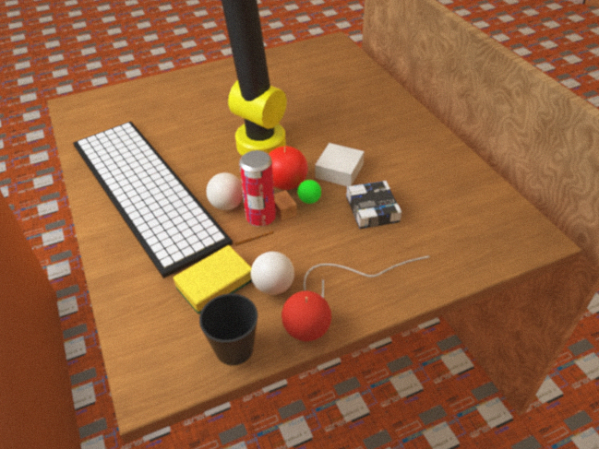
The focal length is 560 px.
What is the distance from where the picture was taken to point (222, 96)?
127.5cm

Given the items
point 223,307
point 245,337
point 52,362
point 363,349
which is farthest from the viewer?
point 363,349

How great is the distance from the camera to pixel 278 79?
1322mm

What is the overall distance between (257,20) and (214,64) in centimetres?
48.6

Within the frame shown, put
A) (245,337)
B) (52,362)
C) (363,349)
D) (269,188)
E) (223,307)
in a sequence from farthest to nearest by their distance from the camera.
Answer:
(363,349), (52,362), (269,188), (223,307), (245,337)

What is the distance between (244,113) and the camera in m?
1.05

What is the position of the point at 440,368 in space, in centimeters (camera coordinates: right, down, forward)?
(37.7, 38.5, 149.0)

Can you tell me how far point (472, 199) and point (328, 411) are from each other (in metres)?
0.69

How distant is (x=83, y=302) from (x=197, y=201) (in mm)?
851

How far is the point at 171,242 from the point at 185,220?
0.180ft

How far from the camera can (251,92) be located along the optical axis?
101.2 cm

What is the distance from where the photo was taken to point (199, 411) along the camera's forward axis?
75.9 centimetres

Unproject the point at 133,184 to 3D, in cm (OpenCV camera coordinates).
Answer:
(-31.2, -7.4, 103.6)

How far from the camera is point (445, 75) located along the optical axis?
1244 mm

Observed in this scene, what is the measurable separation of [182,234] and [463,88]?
2.238 feet

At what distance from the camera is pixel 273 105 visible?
3.410 ft

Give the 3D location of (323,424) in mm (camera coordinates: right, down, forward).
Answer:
(60, 499, 1384)

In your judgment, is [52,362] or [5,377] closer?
[5,377]

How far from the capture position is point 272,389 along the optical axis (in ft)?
4.77

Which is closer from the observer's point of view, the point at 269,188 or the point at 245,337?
the point at 245,337

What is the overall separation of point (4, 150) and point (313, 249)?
1.78 metres

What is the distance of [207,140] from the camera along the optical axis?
1.16 metres
